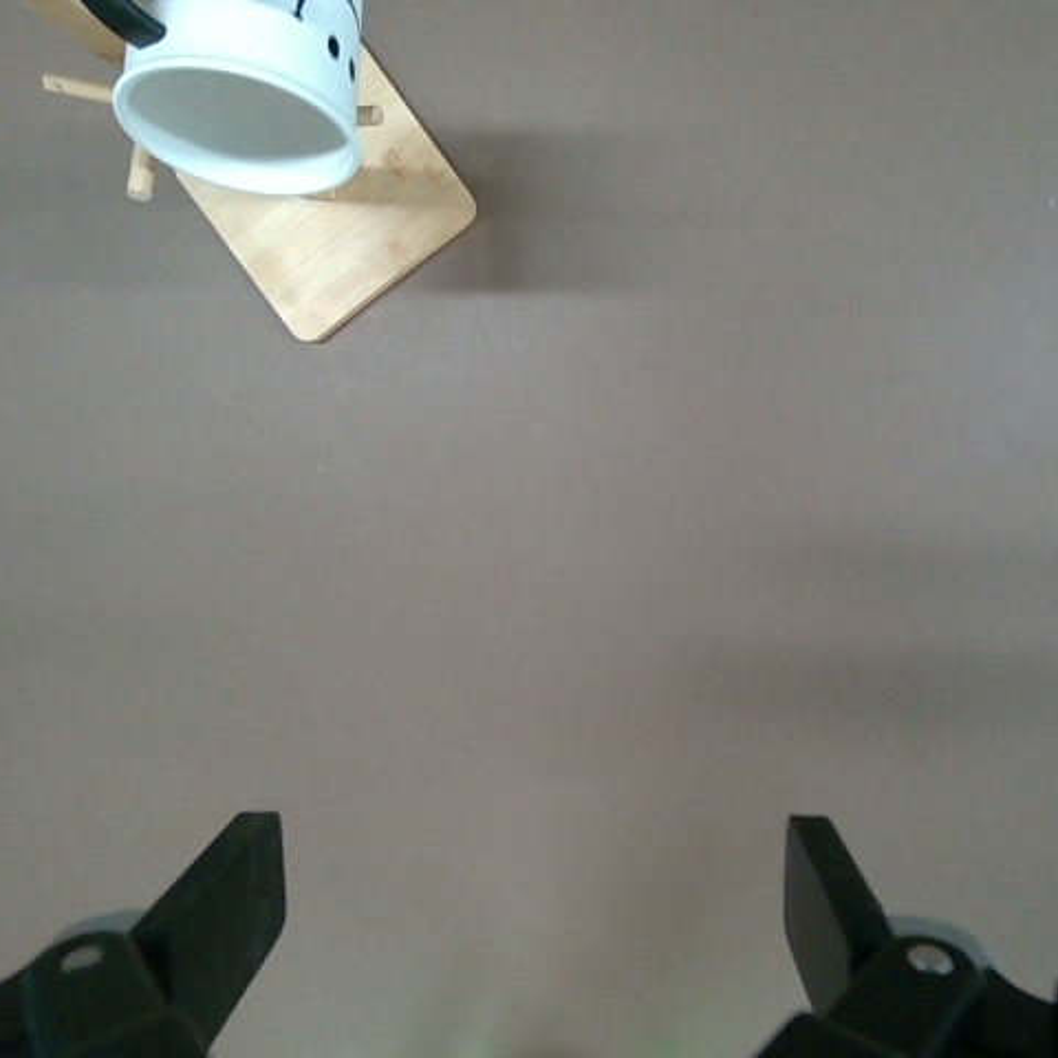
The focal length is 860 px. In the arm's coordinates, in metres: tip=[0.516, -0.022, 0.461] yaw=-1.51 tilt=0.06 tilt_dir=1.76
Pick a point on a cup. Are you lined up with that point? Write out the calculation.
Cup: pixel (236, 89)
Where the gripper would land: (613, 562)
Gap right in the image ≈ -0.132 m
Gap up in the image ≈ 0.221 m
Image right, in the arm's axes = (cos(yaw), sin(yaw)) = (cos(-1.51), sin(-1.51)) = (0.061, -0.998)
Image up, in the arm's axes = (-sin(yaw), cos(yaw)) = (0.998, 0.061)
Move = gap right × image right + gap up × image up = -0.132 × (0.061, -0.998) + 0.221 × (0.998, 0.061) = (0.213, 0.145) m
Goal = tip + move = (0.516, -0.022) + (0.213, 0.145) = (0.729, 0.123) m
Length of the move = √(0.213² + 0.145²) = 0.258 m
Lined up (within 0.02 m)? 0.258 ≥ 0.02, so no
